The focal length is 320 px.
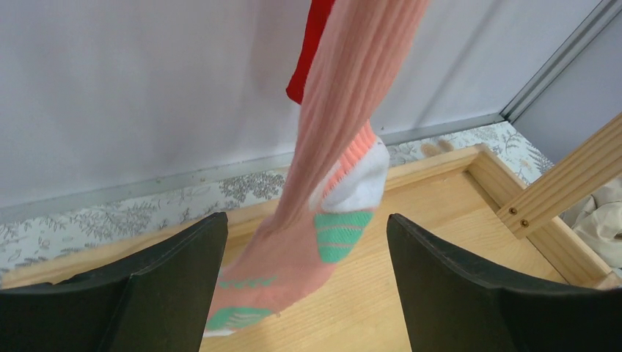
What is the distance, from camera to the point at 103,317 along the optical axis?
0.198 ft

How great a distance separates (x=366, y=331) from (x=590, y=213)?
0.393 meters

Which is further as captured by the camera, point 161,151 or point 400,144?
point 400,144

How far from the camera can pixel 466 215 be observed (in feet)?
1.457

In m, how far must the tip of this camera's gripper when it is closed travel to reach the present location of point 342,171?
0.028

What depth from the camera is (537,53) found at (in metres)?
0.572

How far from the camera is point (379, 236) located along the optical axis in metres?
0.383

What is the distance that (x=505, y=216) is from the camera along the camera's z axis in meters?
0.448

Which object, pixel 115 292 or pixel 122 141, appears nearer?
pixel 115 292

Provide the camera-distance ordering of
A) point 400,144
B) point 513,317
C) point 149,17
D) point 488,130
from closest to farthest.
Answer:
point 513,317 < point 149,17 < point 400,144 < point 488,130

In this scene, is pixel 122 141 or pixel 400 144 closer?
pixel 122 141

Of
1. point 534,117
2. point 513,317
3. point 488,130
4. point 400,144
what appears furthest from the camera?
point 534,117

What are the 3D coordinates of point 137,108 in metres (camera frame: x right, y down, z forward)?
(-0.166, -0.067, 0.297)

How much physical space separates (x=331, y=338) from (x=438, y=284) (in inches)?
9.40

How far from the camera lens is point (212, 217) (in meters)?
0.134

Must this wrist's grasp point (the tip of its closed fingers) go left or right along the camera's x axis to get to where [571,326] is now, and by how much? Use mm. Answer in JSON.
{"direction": "right", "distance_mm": 43}

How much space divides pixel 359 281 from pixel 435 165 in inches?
7.75

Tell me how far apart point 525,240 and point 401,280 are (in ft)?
1.348

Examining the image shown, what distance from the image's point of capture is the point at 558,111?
0.626 m

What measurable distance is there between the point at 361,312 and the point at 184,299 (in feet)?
0.842

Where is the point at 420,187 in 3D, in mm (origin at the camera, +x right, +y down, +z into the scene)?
(156, 11, 454)

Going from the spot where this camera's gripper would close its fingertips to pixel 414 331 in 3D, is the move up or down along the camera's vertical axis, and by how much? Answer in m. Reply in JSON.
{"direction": "down", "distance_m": 0.036}

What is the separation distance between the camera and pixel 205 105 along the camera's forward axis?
329 mm

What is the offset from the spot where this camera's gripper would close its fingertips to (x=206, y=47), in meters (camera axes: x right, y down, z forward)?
(-0.093, -0.138, 0.132)

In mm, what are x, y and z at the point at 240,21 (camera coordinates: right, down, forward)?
(-64, -140, 278)

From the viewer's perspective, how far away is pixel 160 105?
306 mm

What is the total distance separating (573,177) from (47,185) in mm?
577
